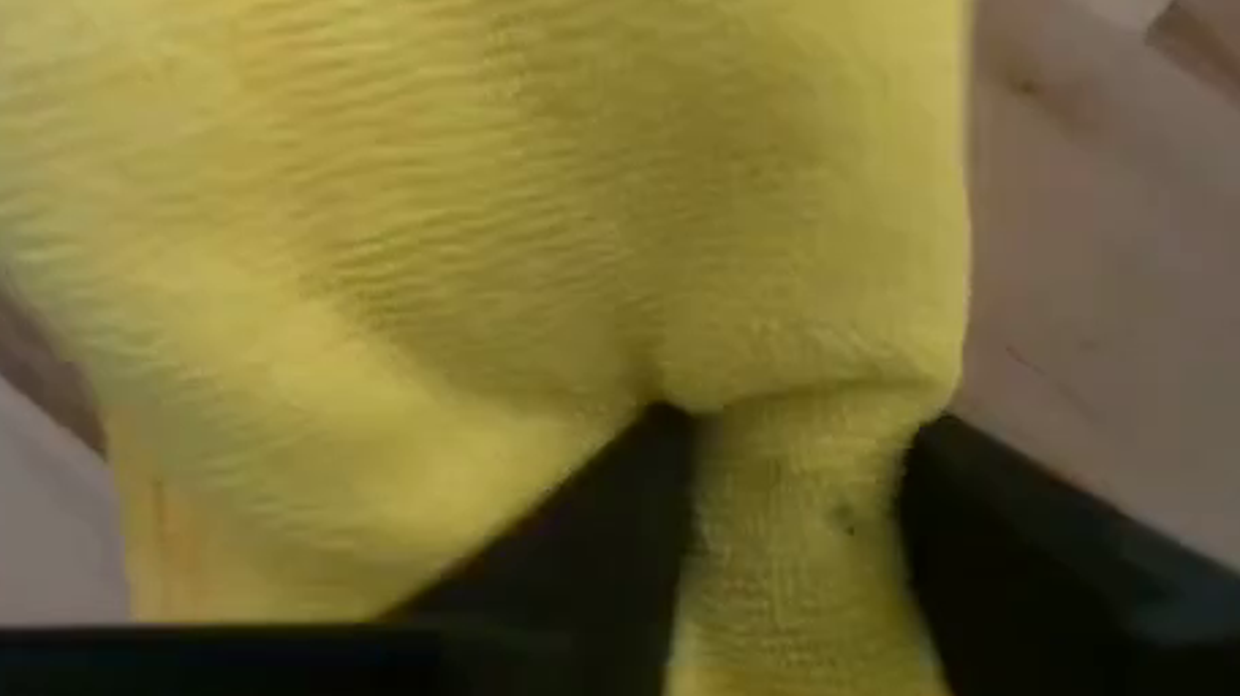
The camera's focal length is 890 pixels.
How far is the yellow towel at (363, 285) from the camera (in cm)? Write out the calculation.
Real size: about 10.4 cm
Edges: (9, 285), (966, 285)
Size in the image = 966 - 9 = 957 px
Depth = focal length * real size / size in the image = 890 * 10.4 / 957 = 9.7 cm
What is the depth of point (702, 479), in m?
0.101
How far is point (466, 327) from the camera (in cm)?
10.0
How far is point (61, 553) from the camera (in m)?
0.129
